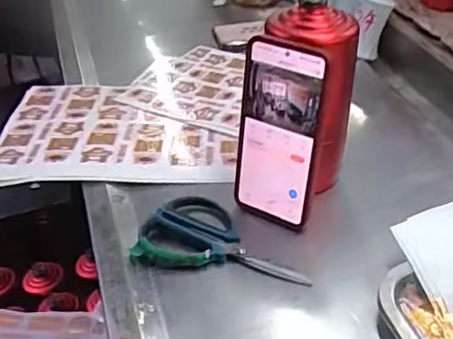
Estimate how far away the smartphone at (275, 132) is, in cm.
51.1
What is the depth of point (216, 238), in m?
0.511
